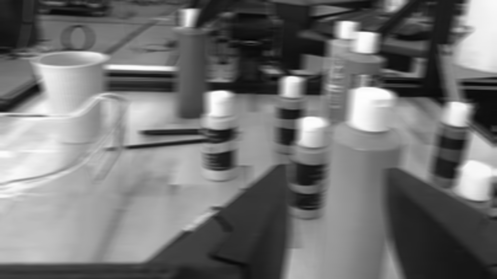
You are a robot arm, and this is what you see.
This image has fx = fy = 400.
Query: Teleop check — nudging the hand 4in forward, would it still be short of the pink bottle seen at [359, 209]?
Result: yep
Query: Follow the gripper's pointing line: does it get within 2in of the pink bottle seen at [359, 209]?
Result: nope
